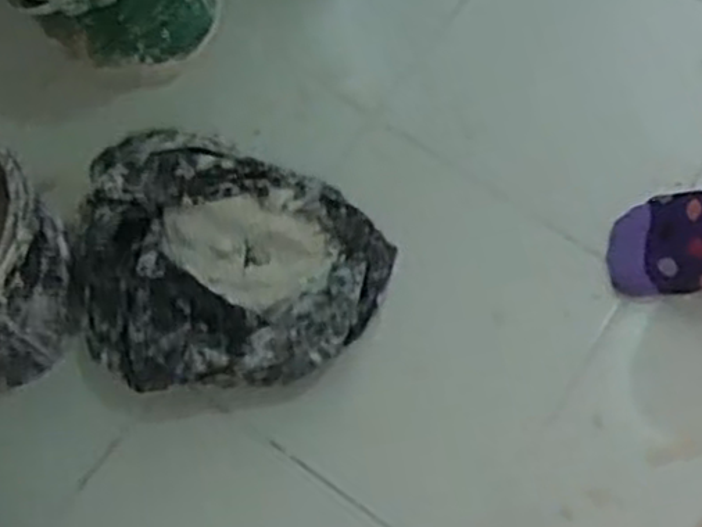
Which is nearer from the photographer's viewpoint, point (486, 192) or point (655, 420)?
point (655, 420)

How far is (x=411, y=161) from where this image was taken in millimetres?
980

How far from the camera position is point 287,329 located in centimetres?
85.2

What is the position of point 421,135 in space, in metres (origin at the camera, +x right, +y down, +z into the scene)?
(0.072, -0.132, 1.008)

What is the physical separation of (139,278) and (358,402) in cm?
21.6

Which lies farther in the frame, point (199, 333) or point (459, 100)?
point (459, 100)

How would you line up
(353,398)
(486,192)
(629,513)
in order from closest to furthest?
(629,513) → (353,398) → (486,192)

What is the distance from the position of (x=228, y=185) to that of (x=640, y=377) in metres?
0.413

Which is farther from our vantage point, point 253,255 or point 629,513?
point 253,255

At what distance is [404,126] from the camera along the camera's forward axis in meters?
1.010

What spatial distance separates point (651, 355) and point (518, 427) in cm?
13.1

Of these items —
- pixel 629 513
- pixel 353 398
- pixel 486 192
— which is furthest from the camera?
pixel 486 192

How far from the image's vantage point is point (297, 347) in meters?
0.854

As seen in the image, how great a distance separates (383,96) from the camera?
102.6cm

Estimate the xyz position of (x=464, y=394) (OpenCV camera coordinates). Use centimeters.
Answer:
(9.8, 11.2, 86.2)

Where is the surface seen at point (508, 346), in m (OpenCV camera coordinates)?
(0.140, 0.072, 0.879)

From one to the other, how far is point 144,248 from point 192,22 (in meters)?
0.239

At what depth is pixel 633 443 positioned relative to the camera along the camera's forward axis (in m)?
0.814

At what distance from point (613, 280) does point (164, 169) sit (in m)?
0.425

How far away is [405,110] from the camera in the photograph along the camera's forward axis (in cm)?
102.2

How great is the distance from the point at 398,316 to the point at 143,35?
36.5 centimetres

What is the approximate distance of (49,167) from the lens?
1020mm

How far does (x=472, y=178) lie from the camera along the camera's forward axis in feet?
3.208
